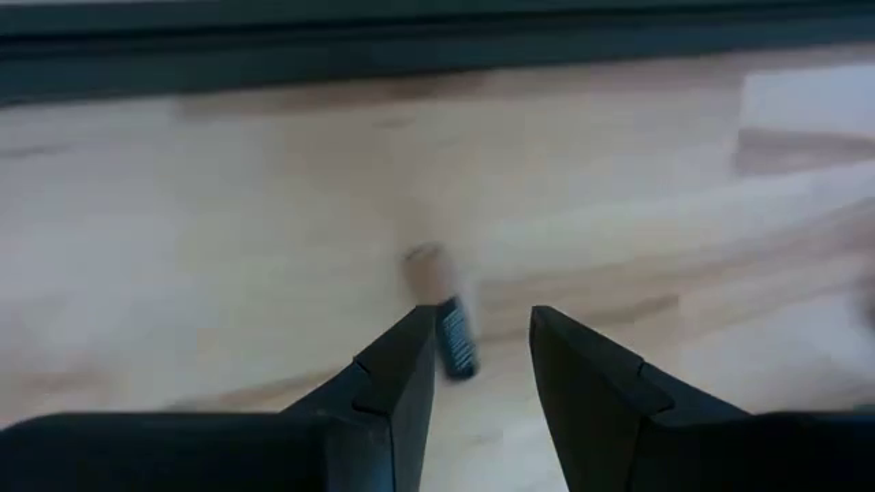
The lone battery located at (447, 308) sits 1.8 inches from the gripper's fingertips.
